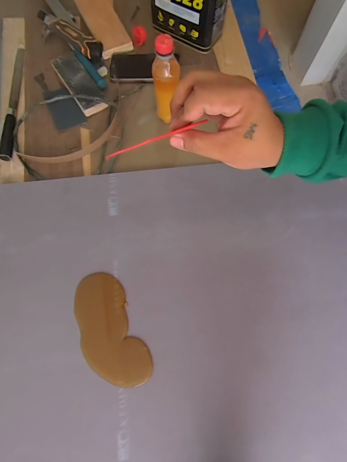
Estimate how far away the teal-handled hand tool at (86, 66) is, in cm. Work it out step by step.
Opposite edges: (70, 44), (104, 90)
Physical size parallel to the image plane: about 13.7 cm
Size in the image = sqrt((104 - 70)^2 + (90 - 44)^2) = 57 px
Focal length: about 260 px
Depth = focal length * physical size / size in the image = 260 * 13.7 / 57 = 62.5 cm
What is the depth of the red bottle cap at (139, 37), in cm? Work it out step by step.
Opposite edges: (139, 25), (139, 46)
Physical size parallel to the image plane: about 5.1 cm
Size in the image = 46 - 25 = 21 px
Depth = focal length * physical size / size in the image = 260 * 5.1 / 21 = 63.1 cm
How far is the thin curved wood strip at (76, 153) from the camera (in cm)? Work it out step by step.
Opposite edges: (18, 156), (119, 91)
Physical size parallel to the image plane: about 26.6 cm
Size in the image = sqrt((119 - 18)^2 + (156 - 91)^2) = 120 px
Depth = focal length * physical size / size in the image = 260 * 26.6 / 120 = 57.6 cm
